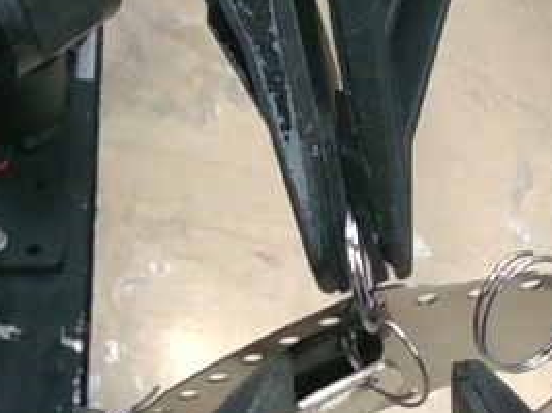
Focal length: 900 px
the point at x=519, y=191 distance from viewpoint - 55.3 cm
the point at x=21, y=120 / the point at x=470, y=58 distance - 30.0 cm
shallower of the point at x=470, y=58 and the point at x=13, y=273 - The point at x=13, y=273
the point at x=249, y=333 camera distance - 47.3 cm
the point at x=46, y=65 depth - 46.0 cm
the point at x=21, y=120 depth value - 48.4 cm
the point at x=116, y=93 camera range - 54.5 cm
